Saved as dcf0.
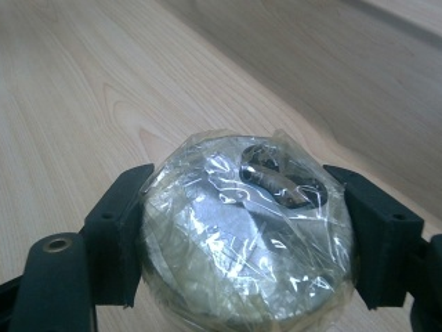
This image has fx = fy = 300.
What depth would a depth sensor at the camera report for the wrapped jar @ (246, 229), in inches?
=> 3.0 inches
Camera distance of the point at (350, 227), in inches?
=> 3.1 inches
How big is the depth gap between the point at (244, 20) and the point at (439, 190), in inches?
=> 5.8 inches
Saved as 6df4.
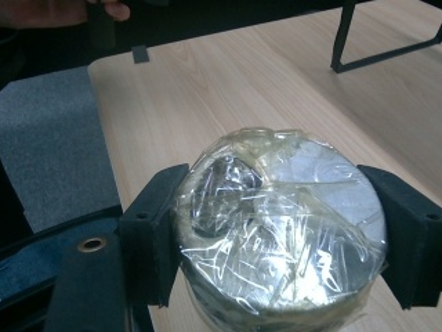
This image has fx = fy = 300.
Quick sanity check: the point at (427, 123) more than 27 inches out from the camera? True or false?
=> false
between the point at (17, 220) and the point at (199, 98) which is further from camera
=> the point at (17, 220)
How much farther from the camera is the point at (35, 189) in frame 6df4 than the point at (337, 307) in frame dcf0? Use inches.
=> 42.9 inches
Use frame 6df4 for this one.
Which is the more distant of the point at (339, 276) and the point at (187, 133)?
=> the point at (187, 133)
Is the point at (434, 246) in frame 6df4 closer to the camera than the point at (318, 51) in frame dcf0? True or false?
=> true
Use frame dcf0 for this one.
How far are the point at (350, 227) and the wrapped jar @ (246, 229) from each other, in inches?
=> 1.1 inches
